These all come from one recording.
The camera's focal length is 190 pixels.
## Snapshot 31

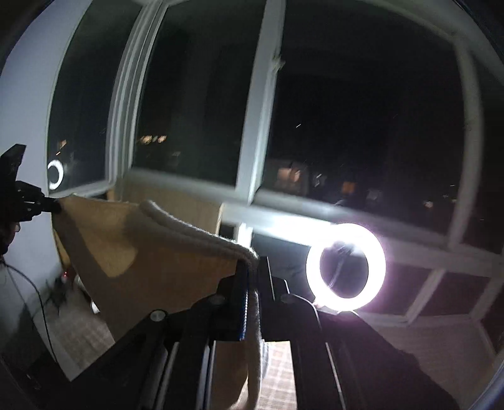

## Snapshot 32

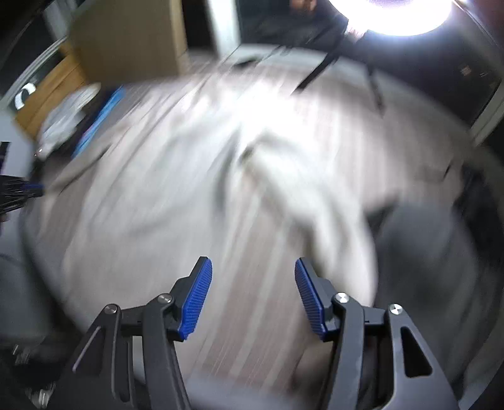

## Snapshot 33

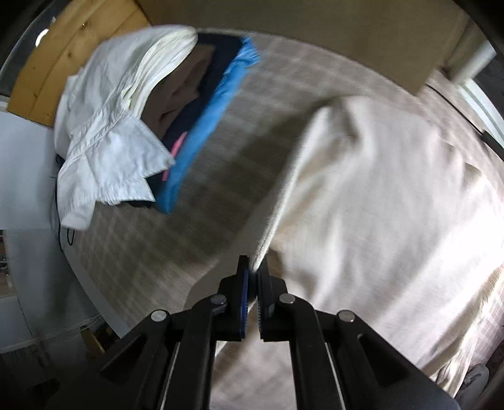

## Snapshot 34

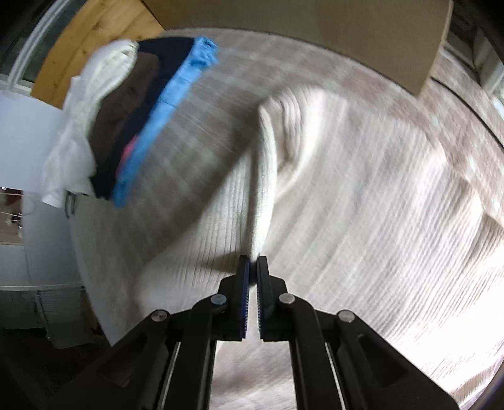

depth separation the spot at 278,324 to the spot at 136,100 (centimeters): 9.1
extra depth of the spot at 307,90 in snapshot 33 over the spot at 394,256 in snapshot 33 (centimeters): 3.1
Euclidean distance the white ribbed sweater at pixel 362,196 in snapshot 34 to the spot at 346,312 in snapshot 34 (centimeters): 8.1
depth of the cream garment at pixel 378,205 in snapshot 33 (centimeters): 18.5
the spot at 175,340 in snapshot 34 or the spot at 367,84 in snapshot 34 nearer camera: spot at 175,340 in snapshot 34
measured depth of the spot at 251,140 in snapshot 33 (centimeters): 22.0
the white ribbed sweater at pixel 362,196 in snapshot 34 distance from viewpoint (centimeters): 11.5
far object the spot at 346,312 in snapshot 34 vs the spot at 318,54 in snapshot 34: spot at 318,54 in snapshot 34
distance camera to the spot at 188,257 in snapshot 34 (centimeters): 14.8
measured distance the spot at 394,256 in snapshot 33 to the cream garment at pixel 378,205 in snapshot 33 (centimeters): 6.4
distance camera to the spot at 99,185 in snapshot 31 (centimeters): 70.0
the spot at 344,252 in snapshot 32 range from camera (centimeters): 19.3
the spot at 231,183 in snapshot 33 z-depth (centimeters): 22.4
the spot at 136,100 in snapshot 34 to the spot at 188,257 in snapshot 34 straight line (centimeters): 17.4
